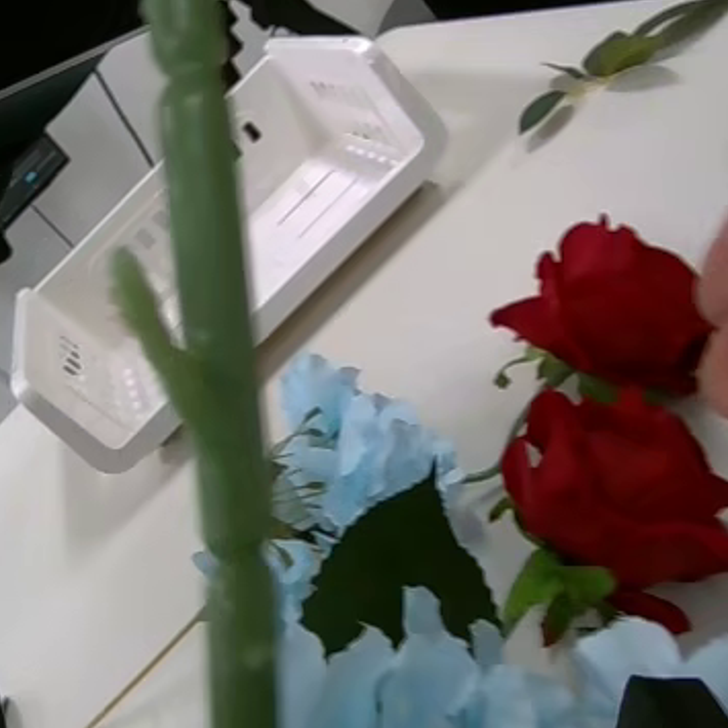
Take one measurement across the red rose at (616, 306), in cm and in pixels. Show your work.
Actual span ≈ 5.8 cm
Edge pixels: (581, 372), (650, 246)
Apparent span = √((650 - 581)² + (372 - 246)²) = 144 px
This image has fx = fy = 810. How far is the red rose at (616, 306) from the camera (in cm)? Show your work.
Distance = focal length × actual span / apparent span = 810 × 5.8 / 144 = 32.6 cm
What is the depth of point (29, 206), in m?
2.115
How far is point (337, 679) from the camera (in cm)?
20.0
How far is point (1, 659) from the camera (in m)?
0.584
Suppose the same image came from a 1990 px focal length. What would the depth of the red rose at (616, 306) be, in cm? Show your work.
Distance = focal length × actual span / apparent span = 1990 × 5.8 / 144 = 80.2 cm
